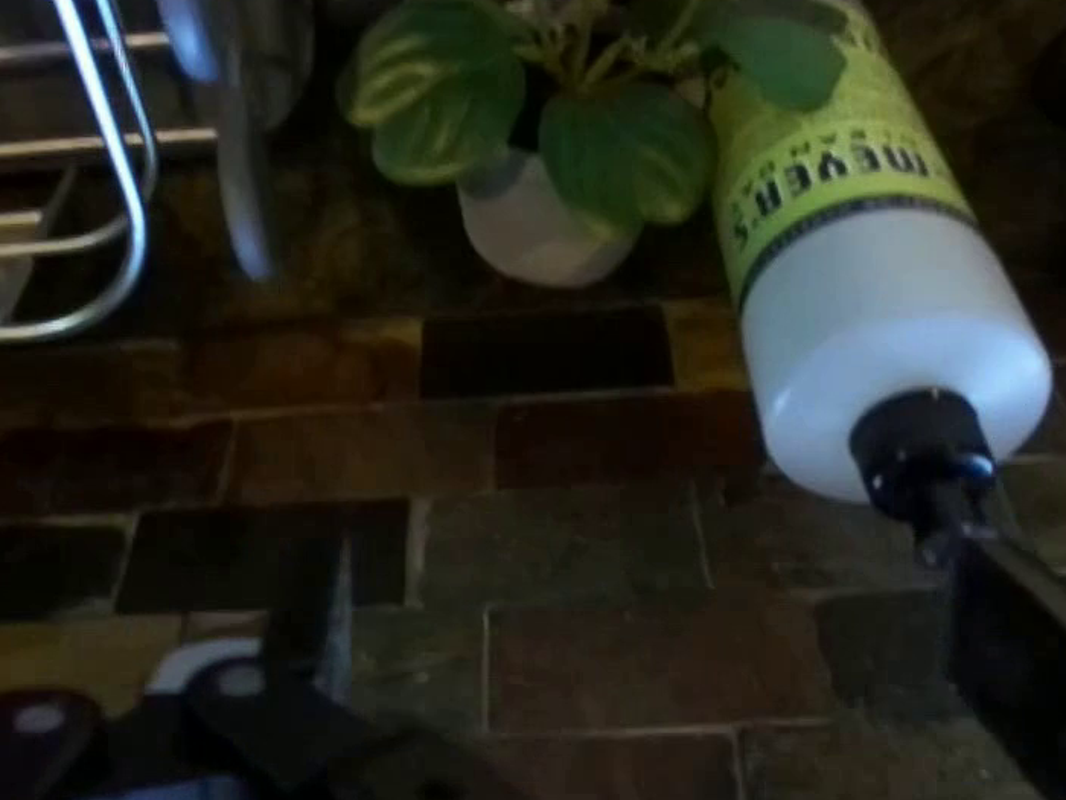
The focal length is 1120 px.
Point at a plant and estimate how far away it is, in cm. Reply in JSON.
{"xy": [617, 38], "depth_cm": 33.6}
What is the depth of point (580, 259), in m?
0.36
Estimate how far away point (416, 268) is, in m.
0.44
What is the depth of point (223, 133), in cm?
25.9
